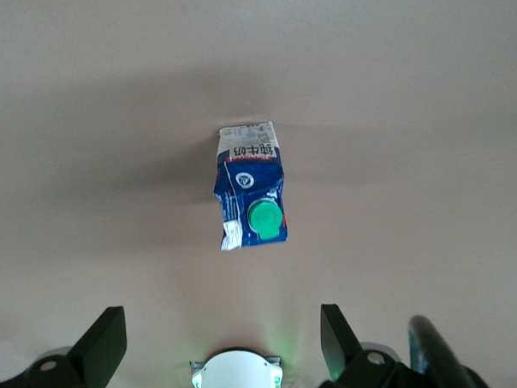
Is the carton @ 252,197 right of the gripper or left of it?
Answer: right
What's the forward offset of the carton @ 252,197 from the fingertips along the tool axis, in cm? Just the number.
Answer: 14.9
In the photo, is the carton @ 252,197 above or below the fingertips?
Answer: above
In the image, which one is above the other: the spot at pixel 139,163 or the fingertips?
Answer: the spot at pixel 139,163
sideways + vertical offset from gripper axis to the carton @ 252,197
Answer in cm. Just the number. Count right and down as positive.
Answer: (1.9, -3.6)
